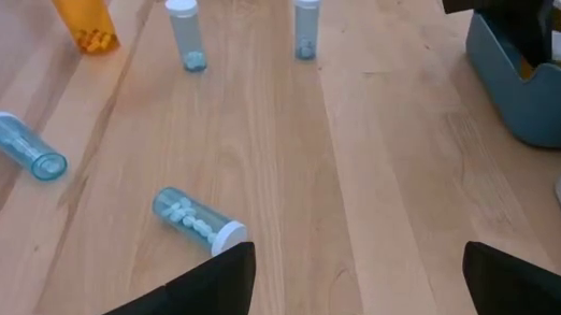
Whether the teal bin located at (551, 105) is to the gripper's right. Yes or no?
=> yes
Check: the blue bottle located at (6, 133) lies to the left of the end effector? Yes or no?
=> yes
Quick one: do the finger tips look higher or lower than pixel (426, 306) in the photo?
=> higher
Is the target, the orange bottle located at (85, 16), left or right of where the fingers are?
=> left
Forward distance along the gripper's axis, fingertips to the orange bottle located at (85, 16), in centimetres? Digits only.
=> 26.2
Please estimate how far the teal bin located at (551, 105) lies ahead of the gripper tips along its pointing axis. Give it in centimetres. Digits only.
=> 18.3
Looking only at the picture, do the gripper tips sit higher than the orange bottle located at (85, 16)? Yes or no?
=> no
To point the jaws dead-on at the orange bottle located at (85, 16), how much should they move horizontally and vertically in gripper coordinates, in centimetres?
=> left: 23.3, then up: 9.9
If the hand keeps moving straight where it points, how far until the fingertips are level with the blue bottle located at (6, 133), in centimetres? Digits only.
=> 14.9
